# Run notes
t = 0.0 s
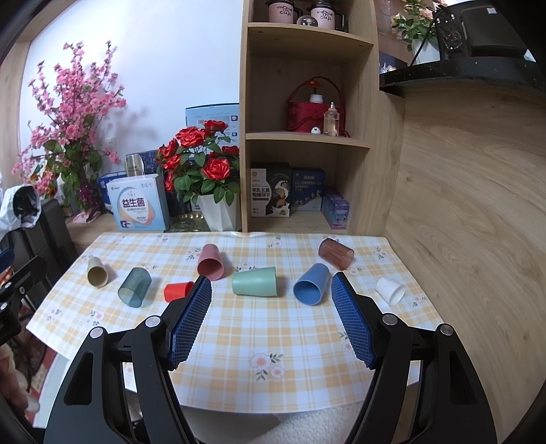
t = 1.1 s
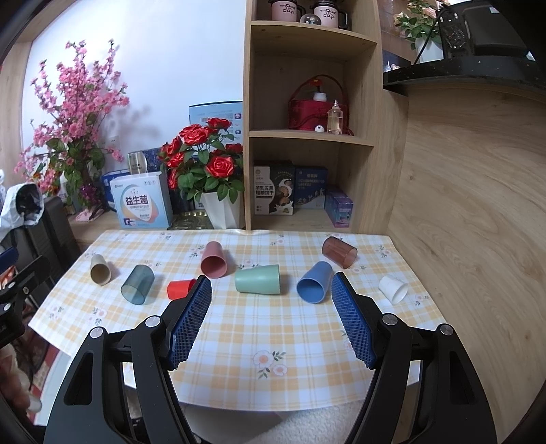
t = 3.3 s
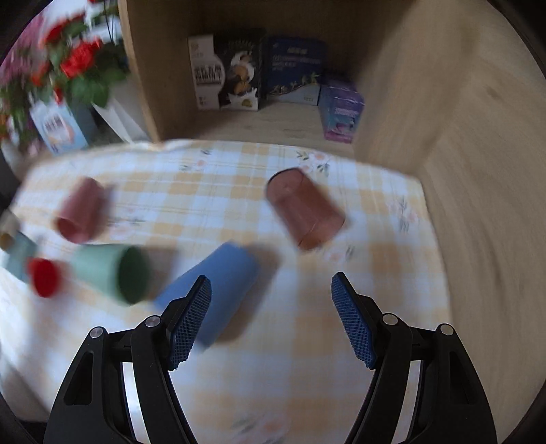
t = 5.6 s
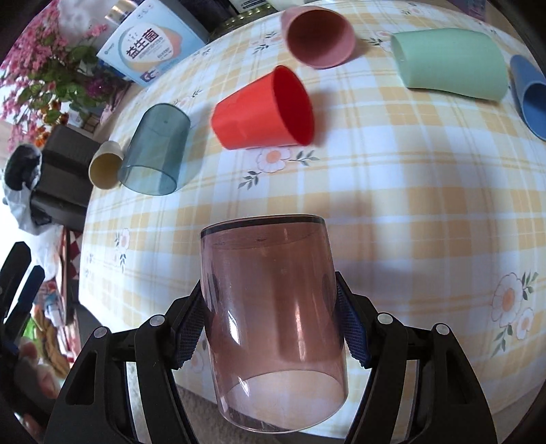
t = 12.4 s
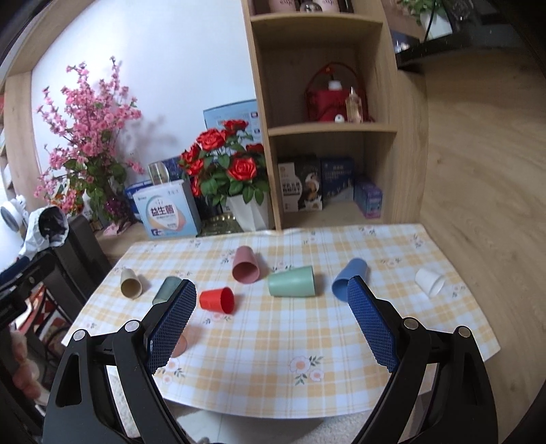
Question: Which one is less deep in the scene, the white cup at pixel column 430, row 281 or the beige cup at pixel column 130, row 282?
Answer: The white cup

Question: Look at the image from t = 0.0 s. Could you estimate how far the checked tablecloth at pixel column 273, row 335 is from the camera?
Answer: Approx. 39.7 cm

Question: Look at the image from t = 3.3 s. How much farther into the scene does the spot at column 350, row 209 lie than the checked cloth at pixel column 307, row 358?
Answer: Approx. 11.0 cm

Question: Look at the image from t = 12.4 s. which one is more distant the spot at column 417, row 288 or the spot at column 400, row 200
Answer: The spot at column 400, row 200

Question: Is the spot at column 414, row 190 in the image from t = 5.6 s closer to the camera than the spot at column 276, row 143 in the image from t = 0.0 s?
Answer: Yes

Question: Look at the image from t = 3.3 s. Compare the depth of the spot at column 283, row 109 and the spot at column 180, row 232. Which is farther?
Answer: The spot at column 283, row 109

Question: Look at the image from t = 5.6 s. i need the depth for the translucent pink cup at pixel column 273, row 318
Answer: Approx. 7.5 cm

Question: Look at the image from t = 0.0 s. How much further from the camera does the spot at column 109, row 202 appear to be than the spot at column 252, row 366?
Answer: Approx. 61.4 cm

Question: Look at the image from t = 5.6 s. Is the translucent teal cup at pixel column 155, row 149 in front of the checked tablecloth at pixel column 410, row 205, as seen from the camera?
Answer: No

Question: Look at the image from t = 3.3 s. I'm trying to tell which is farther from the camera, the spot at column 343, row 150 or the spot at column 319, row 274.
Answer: The spot at column 343, row 150

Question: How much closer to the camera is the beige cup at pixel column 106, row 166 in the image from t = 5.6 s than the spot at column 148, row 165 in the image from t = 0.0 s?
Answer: 50.5 cm

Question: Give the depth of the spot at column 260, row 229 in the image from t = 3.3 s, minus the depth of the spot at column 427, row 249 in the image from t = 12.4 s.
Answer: -24.6 cm

